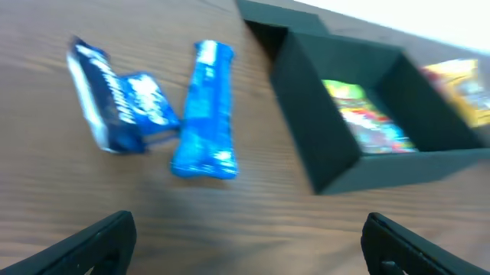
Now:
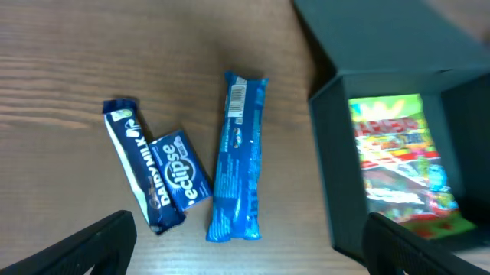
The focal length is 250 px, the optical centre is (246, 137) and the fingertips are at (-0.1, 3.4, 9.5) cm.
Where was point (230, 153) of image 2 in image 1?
[201, 84]
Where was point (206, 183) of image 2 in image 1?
[175, 115]
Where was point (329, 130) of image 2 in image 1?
[290, 83]
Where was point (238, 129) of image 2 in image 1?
[210, 68]
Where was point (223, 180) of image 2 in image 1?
[194, 105]
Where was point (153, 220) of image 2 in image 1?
[113, 140]
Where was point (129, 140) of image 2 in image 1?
[90, 65]
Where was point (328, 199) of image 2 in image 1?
[300, 147]
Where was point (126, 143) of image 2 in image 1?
[87, 67]
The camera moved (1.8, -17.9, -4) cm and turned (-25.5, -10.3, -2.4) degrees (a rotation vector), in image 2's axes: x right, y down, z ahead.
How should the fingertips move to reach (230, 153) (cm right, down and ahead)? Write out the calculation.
In image 1: (201, 84)
Lens distortion: small
Corrected for the turn = (201, 84) rotated by (25.5, 10.3, 2.4) degrees = (248, -54)
Shift in y = -54 - 153 = -207 px
Pixels from centre = -54 - 137 = -191 px
Depth = (focal length * move down - pixels from centre * move ahead) / shift = (250 * (-17.9) - (-191) * (-4)) / (-207) = (-4475 - 764) / (-207) = -5239 / (-207) = 25.3 cm
Right of the camera = (x - centre x) * depth / focal length = (230 - 246) * 25.3 / 250 = -1.6 cm
Down from the camera = (y - centre y) * depth / focal length = (153 - 137) * 25.3 / 250 = 1.6 cm
Offset = (right, down, depth) - fingertips = (-1.6, 1.6, 25.3) - (-0.1, 3.4, 9.5) = (-1.5, -1.8, 15.8) cm
Would closing now pinch that exact spot? no
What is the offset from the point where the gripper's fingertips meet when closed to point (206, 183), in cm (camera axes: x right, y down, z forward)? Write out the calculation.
In image 1: (175, 115)
Lens distortion: small
Corrected for the turn = (175, 115) rotated by (25.5, 10.3, 2.4) degrees = (219, -10)
Shift in y = -10 - 183 = -193 px
Pixels from centre = -10 - 137 = -147 px
Depth = (focal length * move down - pixels from centre * move ahead) / shift = (250 * (-17.9) - (-147) * (-4)) / (-193) = (-4475 - 588) / (-193) = -5063 / (-193) = 26.2 cm
Right of the camera = (x - centre x) * depth / focal length = (206 - 246) * 26.2 / 250 = -4.2 cm
Down from the camera = (y - centre y) * depth / focal length = (183 - 137) * 26.2 / 250 = 4.8 cm
Offset = (right, down, depth) - fingertips = (-4.2, 4.8, 26.2) - (-0.1, 3.4, 9.5) = (-4.1, 1.4, 16.7) cm
Would closing now pinch that exact spot? no
